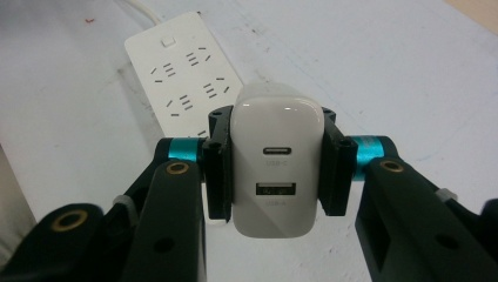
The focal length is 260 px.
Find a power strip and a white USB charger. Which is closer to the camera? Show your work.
Power strip: pixel (189, 76), depth ≈ 24.5 cm
White USB charger: pixel (278, 165), depth ≈ 9.6 cm
Comparison: 9.6 < 24.5
Closer to the camera: white USB charger
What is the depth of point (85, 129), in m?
0.264
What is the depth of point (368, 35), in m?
0.287
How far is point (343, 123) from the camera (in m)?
0.253
